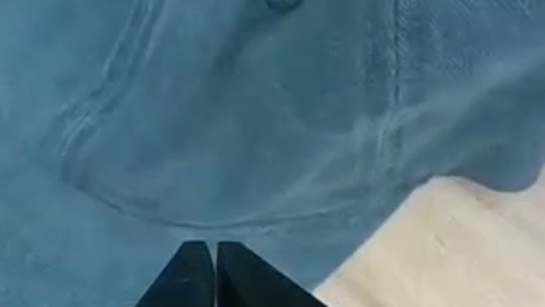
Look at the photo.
Input: Which lies at the greater depth: pixel <490, 22> or pixel <327, 196>?
[a] pixel <490, 22>
[b] pixel <327, 196>
Output: b
Input: Would you say pixel <31, 48> or pixel <478, 298> is farther from the camera?
[a] pixel <31, 48>
[b] pixel <478, 298>
Output: b
Input: What depth would a depth sensor at the camera report for pixel <135, 258>?
[a] 652mm
[b] 348mm
[c] 186mm
Output: c
Input: In this photo, does pixel <524, 306> lie less than 320mm from the point the shot was taken from?
[a] Yes
[b] No
Output: a
Input: Guess how far pixel <457, 269> is from the lens.
[a] 202mm
[b] 42mm
[c] 119mm
[d] 71mm
Output: a
Input: Estimate, in the real 3D scene, the distance from pixel <478, 298> to pixel <327, 196>.
[a] 36mm
[b] 68mm
Output: b
